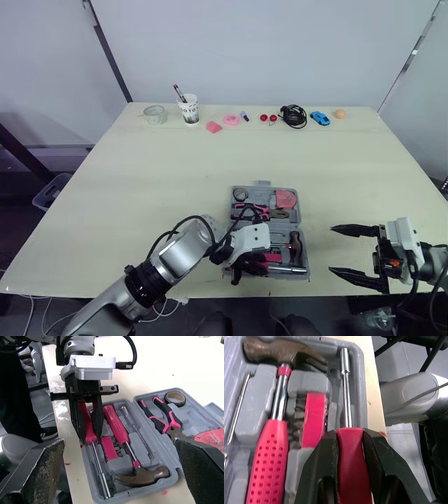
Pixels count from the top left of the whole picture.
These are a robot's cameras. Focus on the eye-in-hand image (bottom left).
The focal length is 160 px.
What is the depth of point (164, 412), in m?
0.31
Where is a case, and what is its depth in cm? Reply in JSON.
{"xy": [116, 467], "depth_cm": 23.1}
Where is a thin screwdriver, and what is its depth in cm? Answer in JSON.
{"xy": [136, 431], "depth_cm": 28.1}
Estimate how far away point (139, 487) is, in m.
0.21
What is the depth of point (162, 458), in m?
0.23
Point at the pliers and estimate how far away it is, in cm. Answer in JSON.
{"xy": [171, 418], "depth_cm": 28.6}
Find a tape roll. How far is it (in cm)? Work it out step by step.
Position in the image: (174, 397)
Endpoints: (165, 395), (185, 401)
Apparent size = √((185 − 165)² + (401 − 395)²) = 21 px
Real size ≈ 4.2 cm
Distance from the camera = focal length × real size ÷ apparent size = 160 × 4.2 ÷ 21 = 32.0 cm
